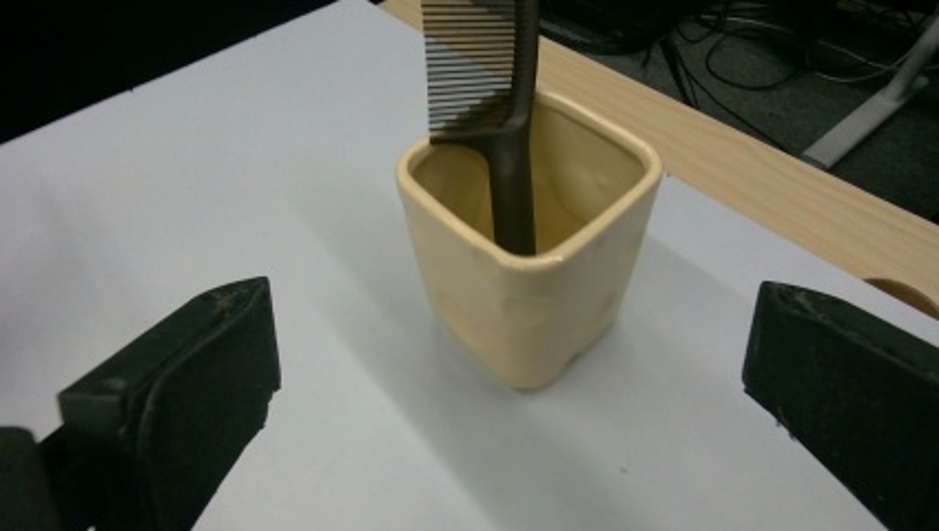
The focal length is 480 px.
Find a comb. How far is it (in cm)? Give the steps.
Pixel: (481, 34)
Endpoints: (430, 127), (528, 127)
Span in the image = 528 - 430 = 98 px
Physical span ≈ 3.8 cm
Distance from the camera = focal length · physical span / span in the image = 480 · 3.8 / 98 = 18.6 cm
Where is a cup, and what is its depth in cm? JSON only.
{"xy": [525, 308], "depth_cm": 17.3}
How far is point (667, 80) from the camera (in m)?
1.474
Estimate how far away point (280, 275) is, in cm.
29.9
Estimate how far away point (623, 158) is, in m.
0.193
